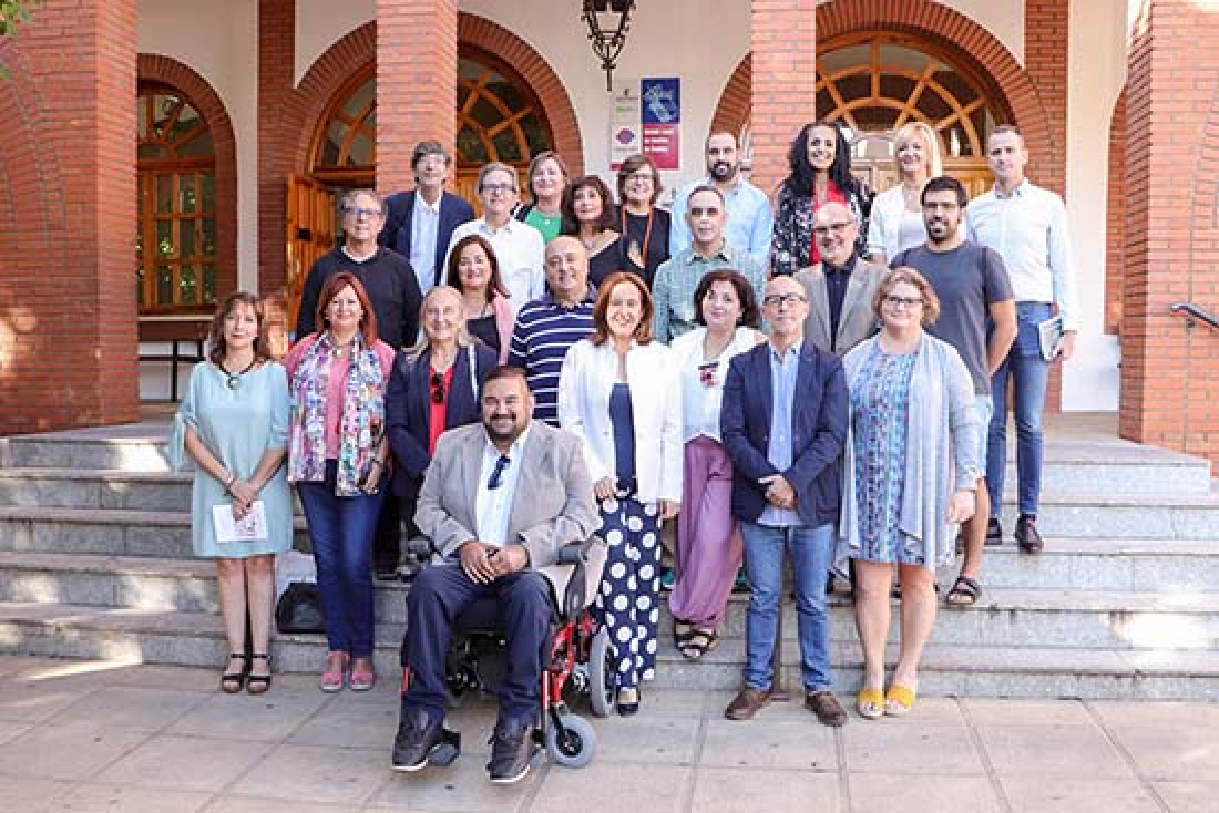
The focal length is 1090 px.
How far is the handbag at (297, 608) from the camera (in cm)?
517.6
